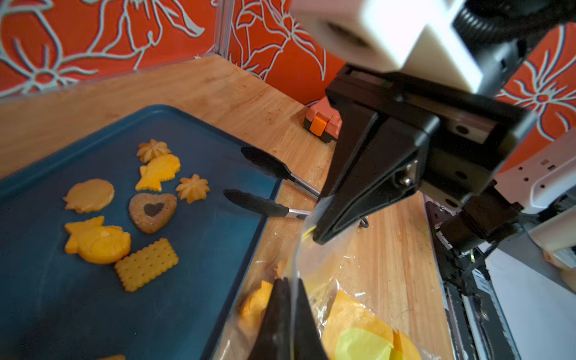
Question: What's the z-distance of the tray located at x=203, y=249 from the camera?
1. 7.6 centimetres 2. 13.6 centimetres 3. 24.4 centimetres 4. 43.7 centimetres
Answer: 3.

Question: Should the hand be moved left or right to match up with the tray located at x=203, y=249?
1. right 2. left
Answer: 2.

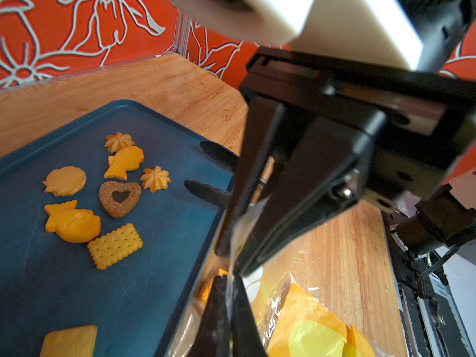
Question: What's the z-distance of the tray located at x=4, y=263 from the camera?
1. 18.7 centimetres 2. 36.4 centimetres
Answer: 1.

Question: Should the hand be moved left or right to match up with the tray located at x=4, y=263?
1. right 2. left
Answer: 2.

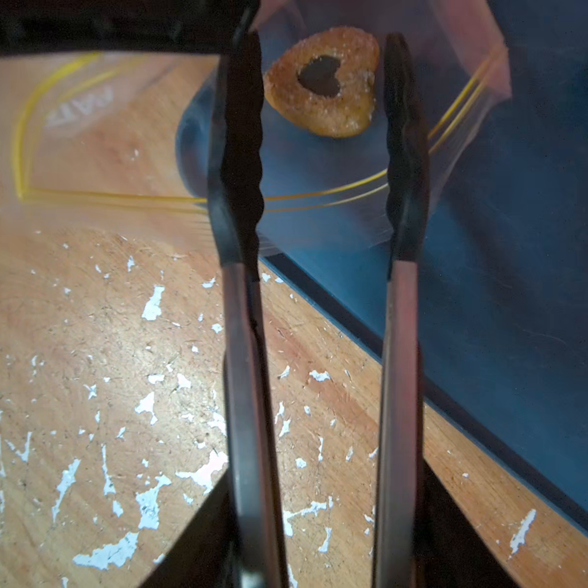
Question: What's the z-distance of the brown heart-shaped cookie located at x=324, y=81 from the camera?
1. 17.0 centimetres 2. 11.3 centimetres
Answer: 1.

